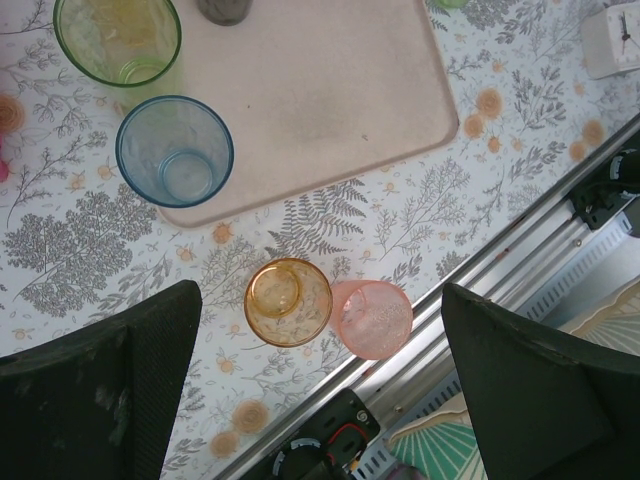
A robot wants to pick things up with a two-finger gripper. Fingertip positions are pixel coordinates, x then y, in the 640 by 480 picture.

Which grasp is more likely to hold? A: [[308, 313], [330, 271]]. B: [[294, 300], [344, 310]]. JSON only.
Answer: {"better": "B", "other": "finger_hits_object"}

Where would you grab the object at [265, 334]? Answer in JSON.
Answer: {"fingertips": [[273, 351], [276, 316]]}

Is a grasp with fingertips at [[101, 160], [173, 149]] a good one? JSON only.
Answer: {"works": true}

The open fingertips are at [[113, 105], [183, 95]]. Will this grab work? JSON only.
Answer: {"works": false, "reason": "slips"}

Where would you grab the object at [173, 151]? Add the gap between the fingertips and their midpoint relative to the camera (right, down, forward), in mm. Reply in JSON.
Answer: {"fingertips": [[122, 187], [238, 186]], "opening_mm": 90, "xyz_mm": [-109, -44, 316]}

